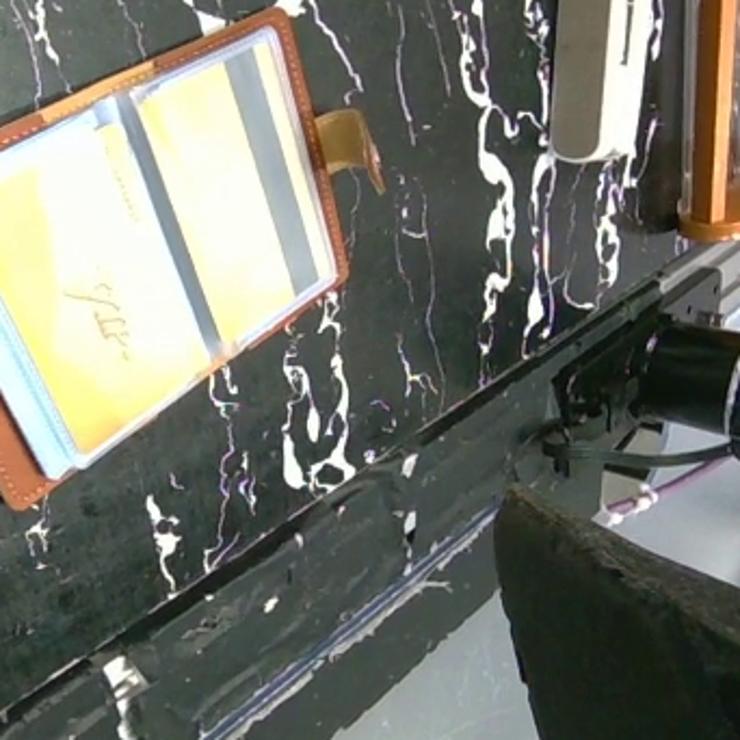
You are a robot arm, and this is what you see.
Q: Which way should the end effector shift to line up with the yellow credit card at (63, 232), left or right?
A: Left!
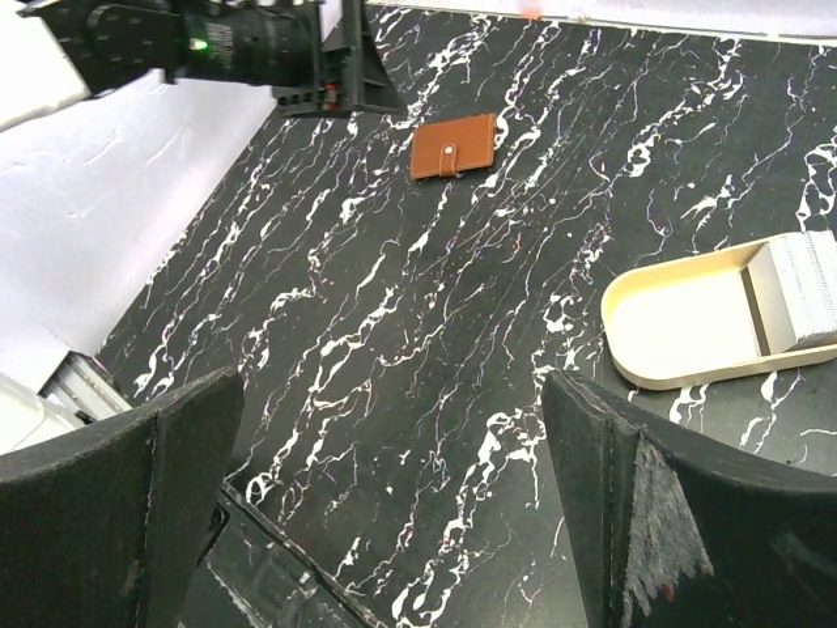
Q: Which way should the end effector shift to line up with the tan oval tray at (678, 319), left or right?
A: Right!
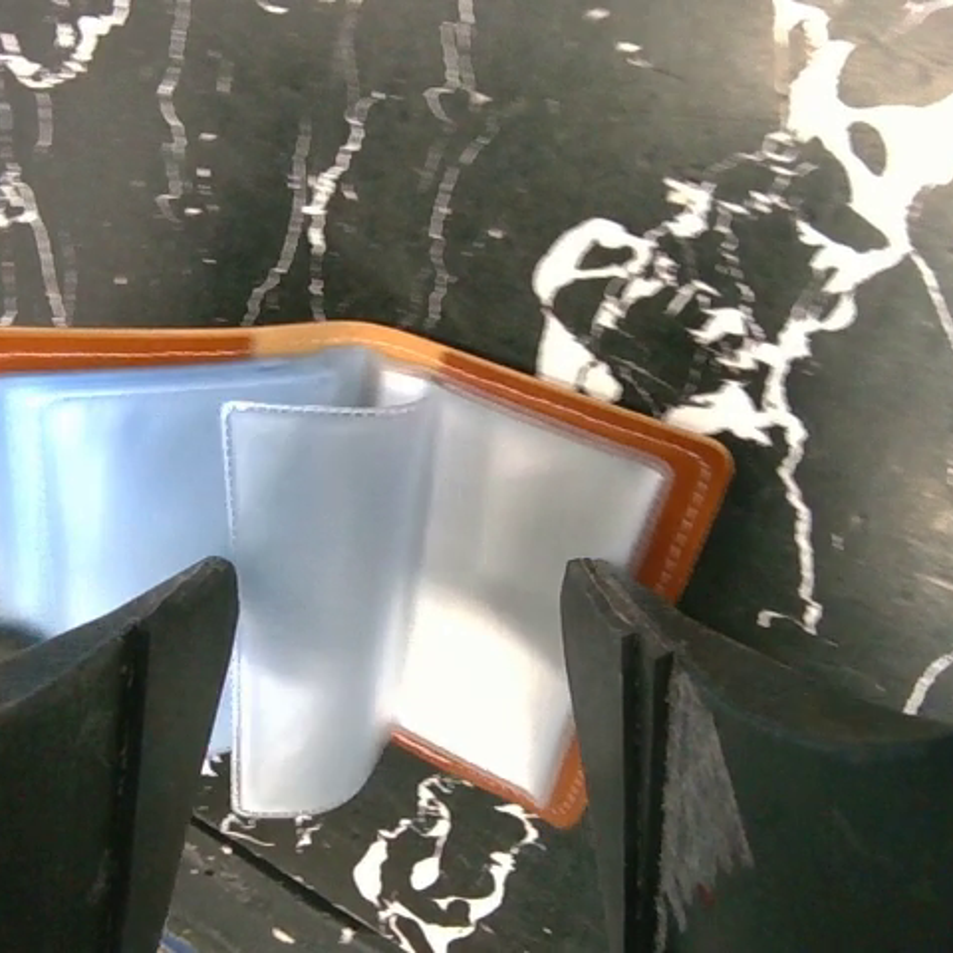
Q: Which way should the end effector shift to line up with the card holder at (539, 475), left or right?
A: Right!
